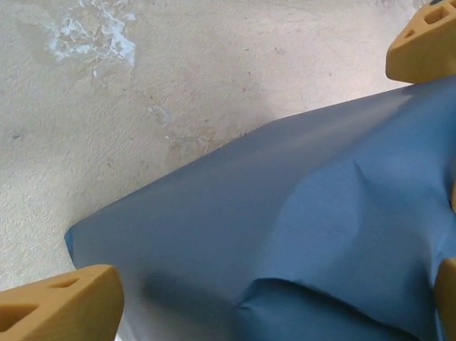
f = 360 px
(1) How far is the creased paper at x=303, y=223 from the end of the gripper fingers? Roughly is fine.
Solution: 0.02 m
